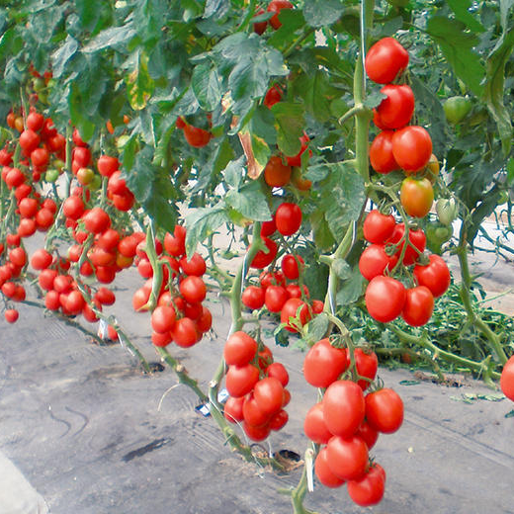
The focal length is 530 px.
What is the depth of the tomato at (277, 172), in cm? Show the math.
Endpoints: (277, 156), (277, 188)
Physical size: about 5.1 cm
Size in the image = 188 - 156 = 32 px
Depth = focal length * physical size / size in the image = 530 * 5.1 / 32 = 84.5 cm
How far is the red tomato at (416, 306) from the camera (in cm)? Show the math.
Endpoints: (418, 285), (418, 327)
Physical size: about 5.5 cm
Size in the image = 327 - 285 = 42 px
Depth = focal length * physical size / size in the image = 530 * 5.5 / 42 = 69.4 cm
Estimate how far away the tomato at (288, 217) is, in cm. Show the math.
Endpoints: (288, 202), (288, 236)
Physical size: about 5.5 cm
Size in the image = 236 - 202 = 34 px
Depth = focal length * physical size / size in the image = 530 * 5.5 / 34 = 85.7 cm
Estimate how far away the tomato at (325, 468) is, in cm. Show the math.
Endpoints: (319, 450), (339, 487)
Physical size: about 5.4 cm
Size in the image = sqrt((339 - 319)^2 + (487 - 450)^2) = 42 px
Depth = focal length * physical size / size in the image = 530 * 5.4 / 42 = 68.1 cm
